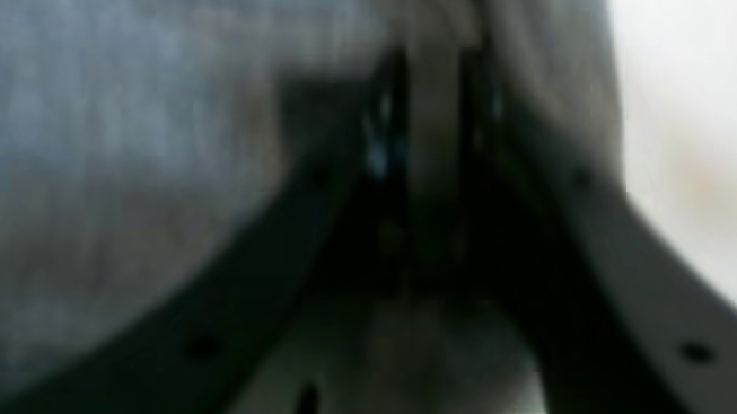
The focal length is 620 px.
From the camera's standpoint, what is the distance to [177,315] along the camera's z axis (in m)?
0.07

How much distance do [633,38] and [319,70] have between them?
0.213 feet

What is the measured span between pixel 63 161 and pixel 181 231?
24 millimetres

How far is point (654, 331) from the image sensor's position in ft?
0.19

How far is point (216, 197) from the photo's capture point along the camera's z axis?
0.12 metres

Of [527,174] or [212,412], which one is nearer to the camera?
[212,412]

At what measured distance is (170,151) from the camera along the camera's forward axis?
120 millimetres

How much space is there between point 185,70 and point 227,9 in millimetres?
14

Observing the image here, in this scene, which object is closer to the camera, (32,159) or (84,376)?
(84,376)

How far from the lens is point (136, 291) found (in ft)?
0.43

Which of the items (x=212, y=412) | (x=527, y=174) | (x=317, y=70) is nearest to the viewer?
(x=212, y=412)

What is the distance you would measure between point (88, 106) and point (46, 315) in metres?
0.04

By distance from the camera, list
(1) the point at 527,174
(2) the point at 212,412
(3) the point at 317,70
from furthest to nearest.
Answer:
1. (3) the point at 317,70
2. (1) the point at 527,174
3. (2) the point at 212,412

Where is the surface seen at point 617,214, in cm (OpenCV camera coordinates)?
(3.0, 0.1, 7.3)

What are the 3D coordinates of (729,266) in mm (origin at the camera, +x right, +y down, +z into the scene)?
(87, 15, 142)

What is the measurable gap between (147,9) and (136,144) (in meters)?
0.03

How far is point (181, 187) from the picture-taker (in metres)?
0.12

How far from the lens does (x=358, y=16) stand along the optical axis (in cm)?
10.9

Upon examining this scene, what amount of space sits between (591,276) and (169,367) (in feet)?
0.14

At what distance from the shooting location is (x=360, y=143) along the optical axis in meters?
0.09

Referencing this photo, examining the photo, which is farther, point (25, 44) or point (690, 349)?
point (25, 44)

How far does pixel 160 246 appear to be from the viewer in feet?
0.41

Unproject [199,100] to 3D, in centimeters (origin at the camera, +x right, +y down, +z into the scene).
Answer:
(-3.0, -2.0, 11.6)
